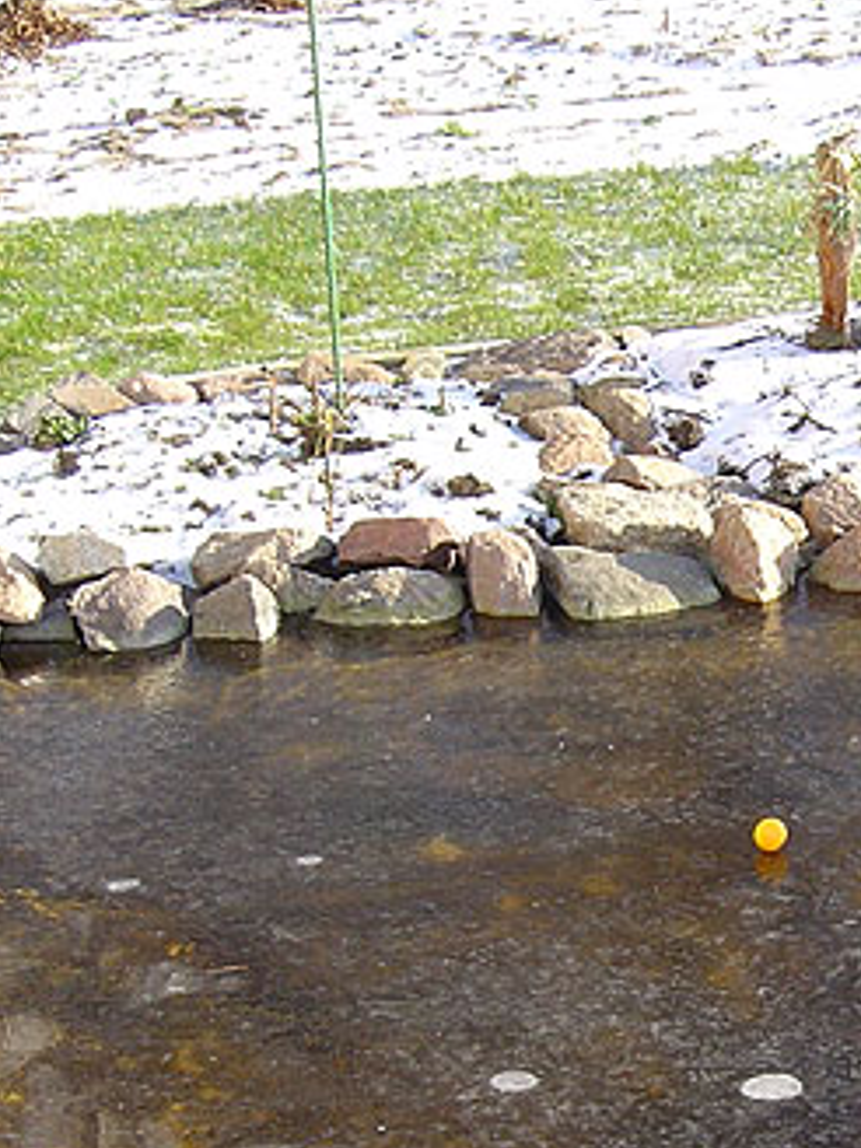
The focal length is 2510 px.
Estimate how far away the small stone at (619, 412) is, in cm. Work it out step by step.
Edges: (588, 383), (649, 453)
Real span ≈ 35.1 cm
Span in pixels = √((649 - 588)² + (453 - 383)²) = 93 px
Depth = focal length · real span / span in pixels = 2510 · 35.1 / 93 = 947.3 cm
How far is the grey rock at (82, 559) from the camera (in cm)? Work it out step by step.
Edges: (36, 569), (127, 550)
Real span ≈ 31.5 cm
Span in pixels = √((127 - 36)² + (569 - 550)²) = 93 px
Depth = focal length · real span / span in pixels = 2510 · 31.5 / 93 = 850.2 cm
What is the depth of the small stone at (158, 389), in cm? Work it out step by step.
Edges: (121, 389), (196, 387)
Real span ≈ 29.3 cm
Span in pixels = √((196 - 121)² + (389 - 387)²) = 75 px
Depth = focal length · real span / span in pixels = 2510 · 29.3 / 75 = 980.6 cm
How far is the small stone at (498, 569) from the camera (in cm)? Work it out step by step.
Edges: (501, 529), (501, 620)
Real span ≈ 30.7 cm
Span in pixels = 620 - 529 = 91 px
Depth = focal length · real span / span in pixels = 2510 · 30.7 / 91 = 846.8 cm
